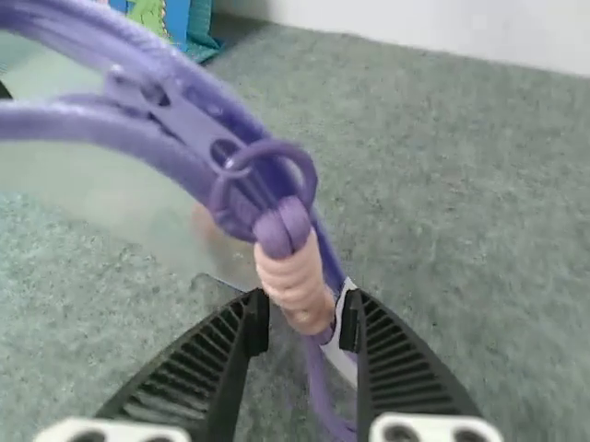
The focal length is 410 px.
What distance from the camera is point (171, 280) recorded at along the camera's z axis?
0.934 ft

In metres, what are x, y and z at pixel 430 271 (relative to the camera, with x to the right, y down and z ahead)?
(0.080, 0.032, 0.263)

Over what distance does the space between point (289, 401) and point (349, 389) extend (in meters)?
0.033

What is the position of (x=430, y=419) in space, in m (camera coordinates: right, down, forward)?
(0.023, 0.036, 0.076)

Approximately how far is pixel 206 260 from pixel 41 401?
12.5 cm

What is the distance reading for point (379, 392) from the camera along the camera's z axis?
0.085 metres

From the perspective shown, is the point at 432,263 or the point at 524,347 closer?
the point at 524,347

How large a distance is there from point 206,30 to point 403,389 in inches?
18.36

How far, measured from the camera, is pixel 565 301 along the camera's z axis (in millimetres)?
239

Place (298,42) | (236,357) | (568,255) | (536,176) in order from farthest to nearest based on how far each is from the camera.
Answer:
(298,42)
(536,176)
(568,255)
(236,357)

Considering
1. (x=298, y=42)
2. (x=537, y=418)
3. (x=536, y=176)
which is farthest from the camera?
(x=298, y=42)

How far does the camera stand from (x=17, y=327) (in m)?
0.278

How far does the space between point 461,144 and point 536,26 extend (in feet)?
0.452

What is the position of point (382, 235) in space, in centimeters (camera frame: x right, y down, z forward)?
(5.4, 1.0, 28.6)

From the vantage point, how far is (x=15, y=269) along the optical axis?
0.311 meters

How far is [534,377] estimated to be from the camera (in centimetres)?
21.5

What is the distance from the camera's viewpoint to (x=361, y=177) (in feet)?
1.063

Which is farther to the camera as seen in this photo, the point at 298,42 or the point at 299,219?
the point at 298,42

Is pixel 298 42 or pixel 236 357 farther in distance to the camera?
pixel 298 42

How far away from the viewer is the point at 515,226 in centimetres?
27.6

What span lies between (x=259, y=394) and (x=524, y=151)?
26.0 centimetres

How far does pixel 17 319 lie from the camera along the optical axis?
28.2 centimetres

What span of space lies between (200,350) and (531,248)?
23.7 cm
